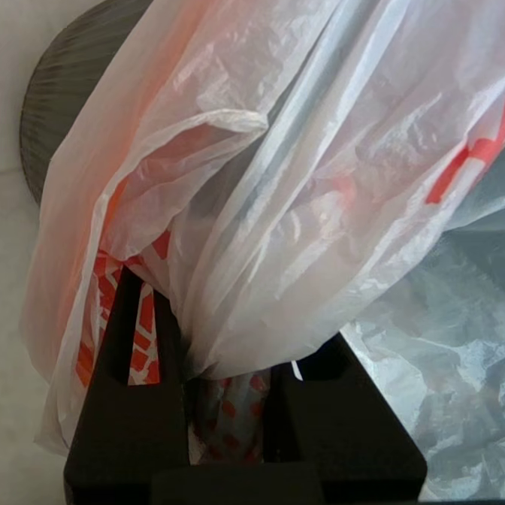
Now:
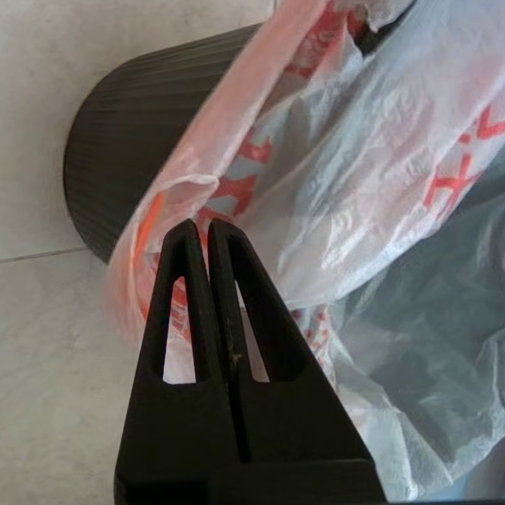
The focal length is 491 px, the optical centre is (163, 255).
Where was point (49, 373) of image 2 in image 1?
[11, 303]
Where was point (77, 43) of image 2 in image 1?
out of view
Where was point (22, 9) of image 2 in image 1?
out of view
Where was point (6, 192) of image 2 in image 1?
out of view
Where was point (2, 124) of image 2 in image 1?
out of view
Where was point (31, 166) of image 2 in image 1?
out of view
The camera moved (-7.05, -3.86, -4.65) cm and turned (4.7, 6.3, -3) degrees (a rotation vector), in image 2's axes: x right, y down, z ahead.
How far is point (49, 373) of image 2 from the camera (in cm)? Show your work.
In image 1: (11, 303)
Lens distortion: small
With the camera's turn undone = (11, 303) rotated by (-4.7, -6.3, 3) degrees = (-56, 337)
Disparity in x = -56 − 49 = -105 px
Pixels from centre = -56 − 163 = -219 px
Depth = (focal length × move right − pixels from centre × move ahead) ÷ disparity = (491 × (-7.05) − (-219) × (-4.65)) ÷ (-105) = (-3461.55 − 1018.35) ÷ (-105) = -4479.9 ÷ (-105) = 42.7 cm
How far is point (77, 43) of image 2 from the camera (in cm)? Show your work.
In image 1: out of view, so can't triangulate
Depth by eye ≈ 36.7 cm
